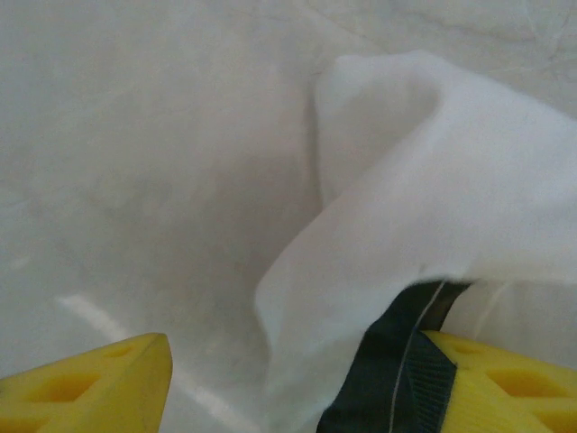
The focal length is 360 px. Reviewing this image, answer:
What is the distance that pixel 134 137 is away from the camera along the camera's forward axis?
0.117m

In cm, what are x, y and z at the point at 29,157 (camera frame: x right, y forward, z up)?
(-8.4, 11.5, 2.0)

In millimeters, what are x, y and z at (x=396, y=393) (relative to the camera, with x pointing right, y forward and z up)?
(33, 104, -52)

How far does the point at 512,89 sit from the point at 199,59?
10.7 cm

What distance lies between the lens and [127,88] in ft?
0.380

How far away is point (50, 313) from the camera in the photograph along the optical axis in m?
0.121

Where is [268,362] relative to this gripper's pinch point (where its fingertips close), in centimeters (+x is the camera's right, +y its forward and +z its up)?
(-0.7, 3.5, -1.7)

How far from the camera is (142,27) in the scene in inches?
4.50

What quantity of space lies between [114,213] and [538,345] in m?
0.163

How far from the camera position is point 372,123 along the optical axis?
0.118 metres

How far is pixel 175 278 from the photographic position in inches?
4.83

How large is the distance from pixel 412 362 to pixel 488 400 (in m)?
0.033

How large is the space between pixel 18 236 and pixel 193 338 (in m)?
0.068

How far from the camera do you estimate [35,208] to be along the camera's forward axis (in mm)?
117

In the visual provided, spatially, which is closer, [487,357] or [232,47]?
[487,357]

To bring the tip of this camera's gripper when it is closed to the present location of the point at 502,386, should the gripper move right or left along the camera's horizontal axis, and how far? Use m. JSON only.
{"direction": "right", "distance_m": 0.043}

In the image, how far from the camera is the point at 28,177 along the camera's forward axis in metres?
0.116

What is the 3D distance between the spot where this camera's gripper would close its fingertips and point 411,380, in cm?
3.3

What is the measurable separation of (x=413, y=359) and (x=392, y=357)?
14 millimetres

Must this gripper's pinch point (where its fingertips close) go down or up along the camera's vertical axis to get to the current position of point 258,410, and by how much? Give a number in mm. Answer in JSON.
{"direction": "down", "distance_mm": 36}

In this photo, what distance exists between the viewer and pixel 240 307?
125 millimetres

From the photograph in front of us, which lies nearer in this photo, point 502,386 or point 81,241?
point 502,386

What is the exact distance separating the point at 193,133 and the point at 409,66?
75 mm

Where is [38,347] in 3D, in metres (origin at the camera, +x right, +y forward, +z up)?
(-0.085, 0.121, -0.045)
